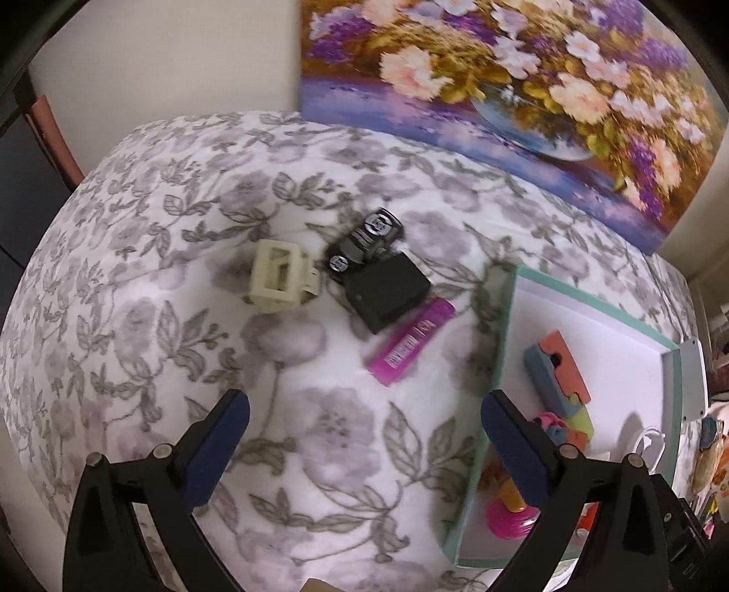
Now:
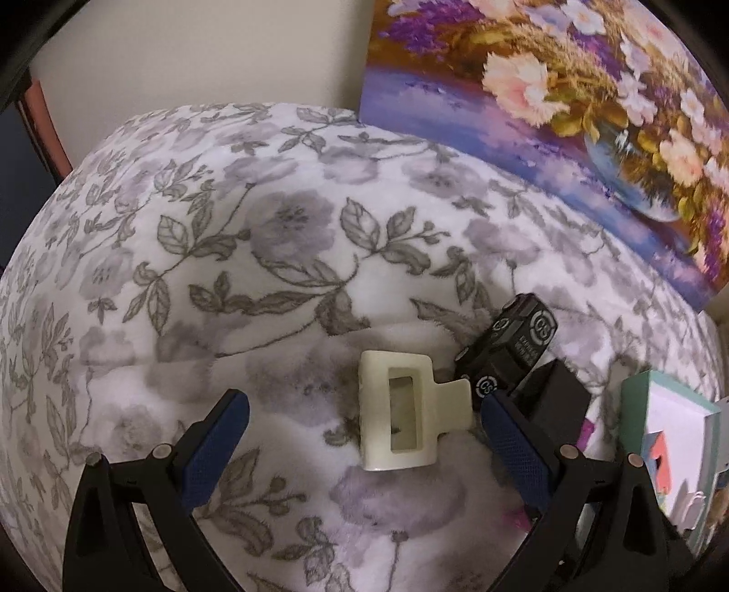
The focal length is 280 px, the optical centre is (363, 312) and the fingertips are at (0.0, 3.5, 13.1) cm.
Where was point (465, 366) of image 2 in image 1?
[326, 253]
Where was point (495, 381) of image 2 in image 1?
[345, 260]
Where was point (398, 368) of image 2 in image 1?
[278, 249]
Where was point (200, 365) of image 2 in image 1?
[182, 265]
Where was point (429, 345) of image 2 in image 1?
[309, 244]
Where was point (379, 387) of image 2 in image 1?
[263, 257]
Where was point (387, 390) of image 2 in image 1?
[268, 259]
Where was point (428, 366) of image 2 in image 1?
[297, 249]
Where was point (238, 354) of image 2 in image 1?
[202, 257]
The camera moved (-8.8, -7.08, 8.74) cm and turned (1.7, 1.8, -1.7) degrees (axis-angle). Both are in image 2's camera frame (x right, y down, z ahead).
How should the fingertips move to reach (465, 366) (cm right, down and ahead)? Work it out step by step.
In image 1: (326, 253)
Lens distortion: small
Without the rotation = (326, 253) rotated by (-1.7, -1.8, 1.7) degrees = (319, 260)
Disparity in x = 319 - 465 = -146 px
Pixels from centre = 319 - 363 = -44 px
Depth = (focal length * move right - pixels from centre * move ahead) / disparity = (280 * (-8.8) - (-44) * 8.74) / (-146) = (-2464 - (-384.56)) / (-146) = -2079.44 / (-146) = 14.2 cm
Right of the camera ~ 5.5 cm
Down from the camera ~ 2.9 cm
From the fingertips = (right, down, depth) - fingertips = (5.5, 2.9, 14.2) - (0.0, 3.5, 13.1) = (5.5, -0.6, 1.1) cm
Between the fingers? no
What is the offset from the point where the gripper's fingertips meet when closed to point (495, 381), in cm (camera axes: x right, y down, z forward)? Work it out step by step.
In image 1: (345, 260)
Lens distortion: too large to triangulate
Depth ~ 12.8 cm
Right of the camera ~ 6.7 cm
Down from the camera ~ 3.5 cm
From the fingertips = (right, down, depth) - fingertips = (6.7, 3.5, 12.8) - (0.0, 3.5, 13.1) = (6.7, 0.0, -0.3) cm
Between the fingers? no
